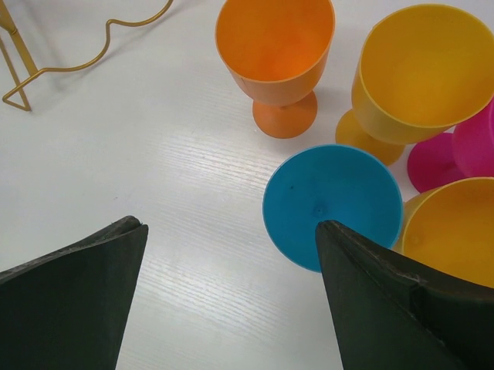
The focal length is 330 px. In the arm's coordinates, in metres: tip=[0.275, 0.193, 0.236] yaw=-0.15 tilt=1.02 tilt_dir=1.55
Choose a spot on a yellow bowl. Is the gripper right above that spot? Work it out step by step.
Yellow bowl: pixel (482, 227)
Going straight down, the gripper lands at: (272, 226)
Error right in the picture ≈ 0.152 m
Error up in the picture ≈ -0.001 m
Picture right, in the arm's axes = (cos(yaw), sin(yaw)) = (cos(-0.15), sin(-0.15)) = (0.989, -0.149)
Picture up, in the arm's axes = (-sin(yaw), cos(yaw)) = (0.149, 0.989)
Move = error right × picture right + error up × picture up = 0.152 × (0.989, -0.149) + (-0.001) × (0.149, 0.989) = (0.150, -0.024) m
Goal = tip + move = (0.275, 0.193) + (0.150, -0.024) = (0.425, 0.169) m
Distance to move = √(0.150² + (-0.024)²) = 0.152 m
Lined up (within 0.02 m)? 0.152 ≥ 0.02, so no
